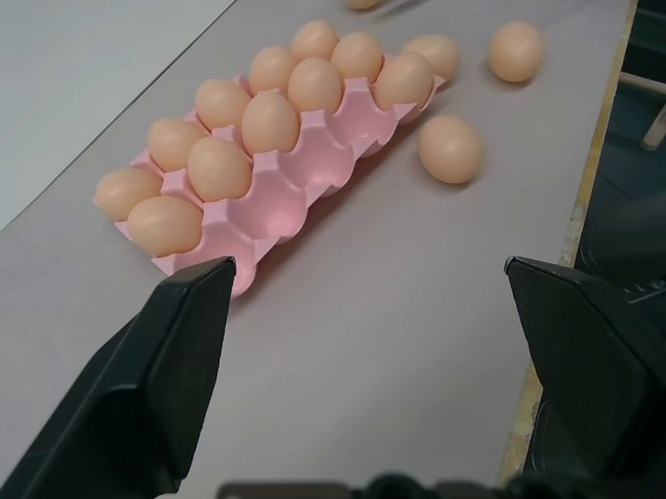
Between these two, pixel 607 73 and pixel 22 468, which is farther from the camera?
pixel 607 73

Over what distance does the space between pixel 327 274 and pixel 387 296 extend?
0.039m

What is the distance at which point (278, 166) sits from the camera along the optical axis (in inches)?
10.07

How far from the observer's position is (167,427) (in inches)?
2.45

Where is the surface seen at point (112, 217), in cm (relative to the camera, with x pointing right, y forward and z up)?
(-14.1, 26.0, 2.1)

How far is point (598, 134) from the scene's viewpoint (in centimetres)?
28.2

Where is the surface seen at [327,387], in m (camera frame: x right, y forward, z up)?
(-0.003, 0.216, -0.072)

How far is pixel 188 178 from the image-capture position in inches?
10.48

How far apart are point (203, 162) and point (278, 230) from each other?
0.062 metres

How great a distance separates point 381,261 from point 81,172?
25.9 centimetres

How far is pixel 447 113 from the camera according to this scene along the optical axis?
30.5 centimetres

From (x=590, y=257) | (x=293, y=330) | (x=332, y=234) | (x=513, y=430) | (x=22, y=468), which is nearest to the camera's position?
(x=22, y=468)

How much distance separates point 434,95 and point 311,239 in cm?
15.6

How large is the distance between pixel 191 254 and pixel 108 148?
167 millimetres

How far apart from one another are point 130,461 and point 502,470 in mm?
182

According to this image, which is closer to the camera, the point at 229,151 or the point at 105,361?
the point at 105,361

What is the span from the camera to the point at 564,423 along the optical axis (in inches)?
3.20

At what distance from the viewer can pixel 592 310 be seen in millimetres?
71

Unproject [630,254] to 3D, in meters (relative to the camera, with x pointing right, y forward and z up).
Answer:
(0.308, 0.421, -0.003)

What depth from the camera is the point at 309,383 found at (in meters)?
0.218

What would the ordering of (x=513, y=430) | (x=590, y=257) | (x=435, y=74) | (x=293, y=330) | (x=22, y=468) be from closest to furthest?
(x=22, y=468), (x=513, y=430), (x=293, y=330), (x=435, y=74), (x=590, y=257)

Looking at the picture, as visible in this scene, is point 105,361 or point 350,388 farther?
point 350,388

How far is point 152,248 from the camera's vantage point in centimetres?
24.0
